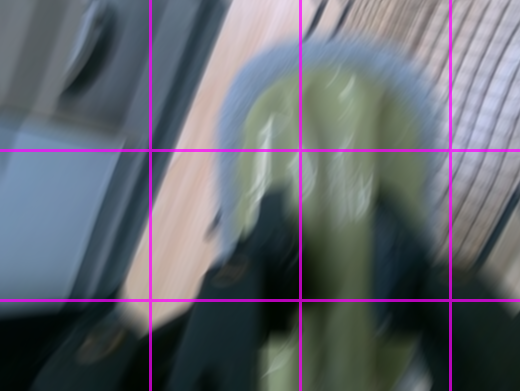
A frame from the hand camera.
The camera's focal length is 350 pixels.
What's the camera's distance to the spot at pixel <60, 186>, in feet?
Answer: about 4.4 ft
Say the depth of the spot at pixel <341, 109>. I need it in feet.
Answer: about 0.3 ft
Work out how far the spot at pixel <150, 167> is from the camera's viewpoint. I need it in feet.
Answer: about 4.8 ft
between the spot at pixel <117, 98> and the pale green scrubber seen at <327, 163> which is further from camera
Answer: the spot at pixel <117, 98>
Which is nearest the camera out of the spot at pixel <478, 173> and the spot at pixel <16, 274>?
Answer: the spot at pixel <478, 173>
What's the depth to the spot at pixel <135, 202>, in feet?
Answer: about 4.9 ft
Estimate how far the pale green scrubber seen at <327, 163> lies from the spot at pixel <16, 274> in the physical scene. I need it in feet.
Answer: about 5.2 ft
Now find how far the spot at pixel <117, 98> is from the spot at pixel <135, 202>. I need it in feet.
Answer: about 1.6 ft
